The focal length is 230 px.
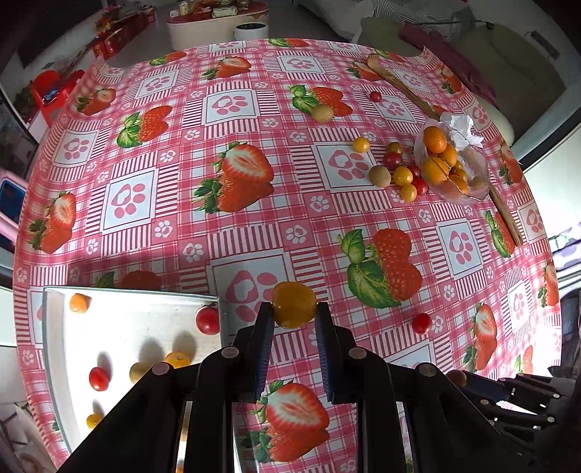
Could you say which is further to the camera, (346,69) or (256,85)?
(346,69)

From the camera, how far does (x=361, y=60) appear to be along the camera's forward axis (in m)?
0.365

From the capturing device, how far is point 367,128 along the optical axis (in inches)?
10.93

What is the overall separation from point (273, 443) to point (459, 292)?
0.840ft

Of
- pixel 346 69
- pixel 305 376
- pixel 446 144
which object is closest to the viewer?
pixel 305 376

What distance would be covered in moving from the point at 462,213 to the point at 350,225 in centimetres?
18.1

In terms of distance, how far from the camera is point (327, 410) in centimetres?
15.8

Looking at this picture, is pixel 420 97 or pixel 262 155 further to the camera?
pixel 420 97

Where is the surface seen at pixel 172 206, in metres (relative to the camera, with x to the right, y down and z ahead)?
(-0.119, -0.032, 0.208)

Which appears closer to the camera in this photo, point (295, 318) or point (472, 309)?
point (295, 318)

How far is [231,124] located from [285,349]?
252 millimetres

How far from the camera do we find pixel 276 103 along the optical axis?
0.906 feet

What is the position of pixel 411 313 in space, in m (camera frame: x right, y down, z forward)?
(0.121, 0.075, 0.197)

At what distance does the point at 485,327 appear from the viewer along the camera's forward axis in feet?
0.646

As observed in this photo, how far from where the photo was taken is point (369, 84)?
1.079 feet

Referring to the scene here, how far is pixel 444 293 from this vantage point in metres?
0.207

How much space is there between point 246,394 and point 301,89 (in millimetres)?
359

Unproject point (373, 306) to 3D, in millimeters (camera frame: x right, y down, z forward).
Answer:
(77, 64, 196)

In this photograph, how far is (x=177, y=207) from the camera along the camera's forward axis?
209 millimetres

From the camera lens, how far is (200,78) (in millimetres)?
289

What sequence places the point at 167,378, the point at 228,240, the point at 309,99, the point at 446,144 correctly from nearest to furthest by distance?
the point at 167,378 < the point at 228,240 < the point at 446,144 < the point at 309,99

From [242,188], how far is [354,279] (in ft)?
0.457

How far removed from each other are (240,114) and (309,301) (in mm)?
246
